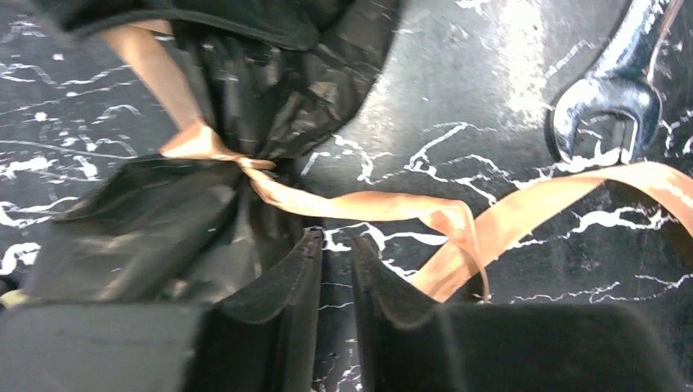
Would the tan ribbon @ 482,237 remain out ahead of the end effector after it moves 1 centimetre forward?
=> yep
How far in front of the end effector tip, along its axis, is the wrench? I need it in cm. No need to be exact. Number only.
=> 7
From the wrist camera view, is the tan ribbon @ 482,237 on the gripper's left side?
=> nope
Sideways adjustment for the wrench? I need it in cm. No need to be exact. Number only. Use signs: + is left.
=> -14
